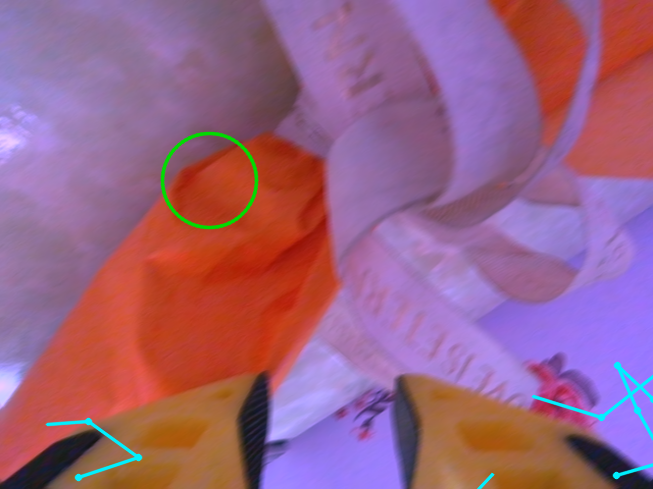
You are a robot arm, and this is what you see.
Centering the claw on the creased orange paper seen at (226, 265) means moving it 1.0 inches left and 0.7 inches up.
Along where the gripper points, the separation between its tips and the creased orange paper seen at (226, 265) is 0.6 inches.
